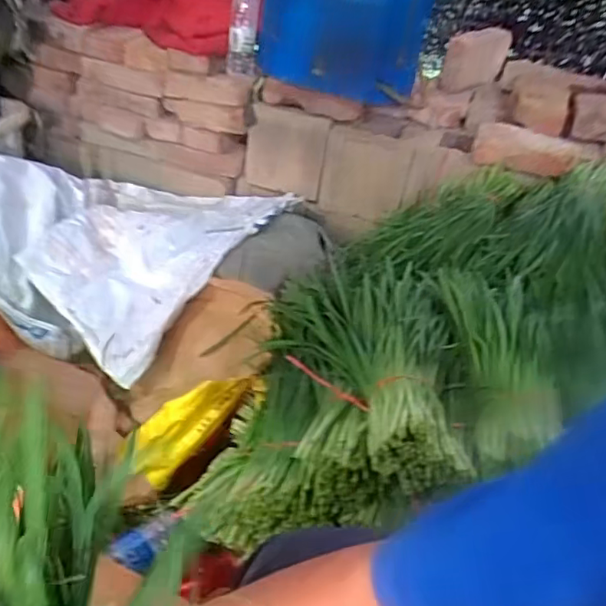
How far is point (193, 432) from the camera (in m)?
0.91
